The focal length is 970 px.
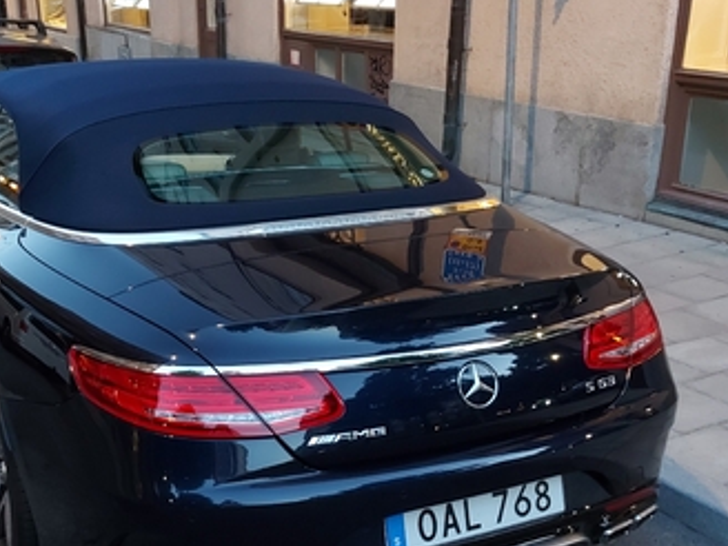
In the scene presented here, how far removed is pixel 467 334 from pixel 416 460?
0.34m

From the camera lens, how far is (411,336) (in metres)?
2.39

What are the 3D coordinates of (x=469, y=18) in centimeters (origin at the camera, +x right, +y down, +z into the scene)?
(88, -214, 836)

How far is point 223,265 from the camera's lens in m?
2.68

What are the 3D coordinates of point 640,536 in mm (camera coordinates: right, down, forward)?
(984, 943, 3511)

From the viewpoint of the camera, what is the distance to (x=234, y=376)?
2.23 metres

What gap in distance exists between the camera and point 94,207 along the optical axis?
9.73 feet

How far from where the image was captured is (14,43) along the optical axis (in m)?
7.52

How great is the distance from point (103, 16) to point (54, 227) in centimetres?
1538

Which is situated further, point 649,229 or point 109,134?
point 649,229

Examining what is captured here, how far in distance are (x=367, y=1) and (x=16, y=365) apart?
817 cm

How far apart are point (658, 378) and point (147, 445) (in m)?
1.49

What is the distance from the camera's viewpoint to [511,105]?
746 centimetres

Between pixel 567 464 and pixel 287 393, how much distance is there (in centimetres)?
83

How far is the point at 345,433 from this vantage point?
7.50 feet

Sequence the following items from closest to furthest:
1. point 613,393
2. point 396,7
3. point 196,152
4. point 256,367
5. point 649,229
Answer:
point 256,367 < point 613,393 < point 196,152 < point 649,229 < point 396,7

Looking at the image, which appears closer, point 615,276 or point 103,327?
point 103,327

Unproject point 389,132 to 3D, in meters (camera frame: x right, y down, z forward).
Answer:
(0.09, -0.53, 3.71)

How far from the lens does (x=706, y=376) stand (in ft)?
15.2

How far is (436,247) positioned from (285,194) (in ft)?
1.99

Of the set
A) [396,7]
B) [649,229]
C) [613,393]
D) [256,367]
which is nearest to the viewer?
[256,367]

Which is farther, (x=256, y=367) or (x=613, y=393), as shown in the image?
(x=613, y=393)

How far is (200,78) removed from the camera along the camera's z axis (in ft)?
12.0
